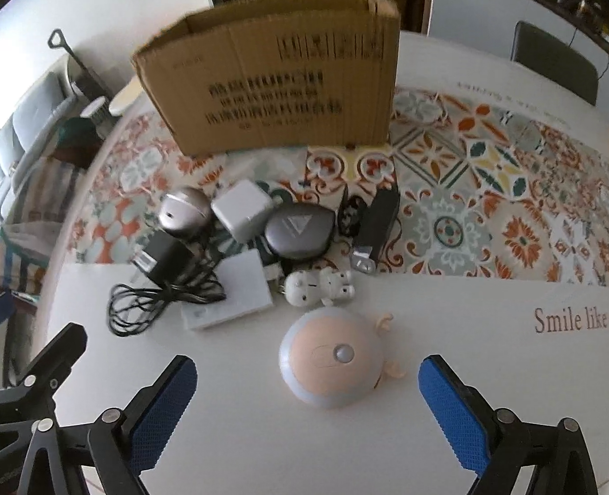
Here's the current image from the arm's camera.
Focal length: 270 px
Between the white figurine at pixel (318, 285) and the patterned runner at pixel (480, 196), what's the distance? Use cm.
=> approx. 19.8cm
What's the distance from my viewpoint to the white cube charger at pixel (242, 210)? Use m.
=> approx. 0.222m
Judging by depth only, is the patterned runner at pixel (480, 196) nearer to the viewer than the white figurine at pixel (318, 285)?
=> no
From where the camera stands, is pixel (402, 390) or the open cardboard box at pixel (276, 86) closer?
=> pixel (402, 390)
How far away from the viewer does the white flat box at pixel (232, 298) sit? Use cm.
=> approx. 20.4cm
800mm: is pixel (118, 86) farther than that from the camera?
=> yes
